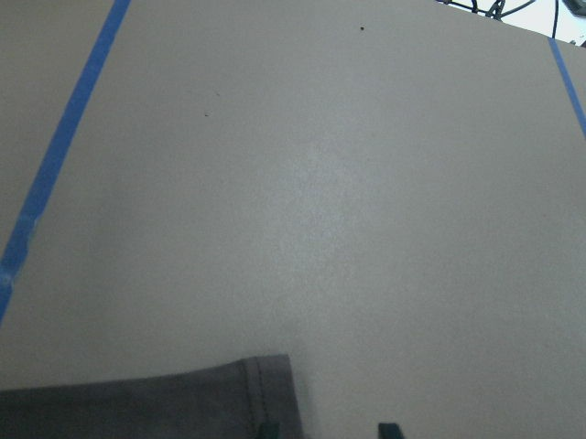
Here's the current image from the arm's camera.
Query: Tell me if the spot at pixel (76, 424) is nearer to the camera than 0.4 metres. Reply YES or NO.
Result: YES
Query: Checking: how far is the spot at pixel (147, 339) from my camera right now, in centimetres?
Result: 19.7 centimetres
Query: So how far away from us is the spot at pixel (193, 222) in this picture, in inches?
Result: 9.2 inches
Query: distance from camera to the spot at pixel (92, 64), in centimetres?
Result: 27.0 centimetres
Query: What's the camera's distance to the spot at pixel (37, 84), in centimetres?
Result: 25.1 centimetres
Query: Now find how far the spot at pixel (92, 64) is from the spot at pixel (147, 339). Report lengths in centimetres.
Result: 18.2 centimetres
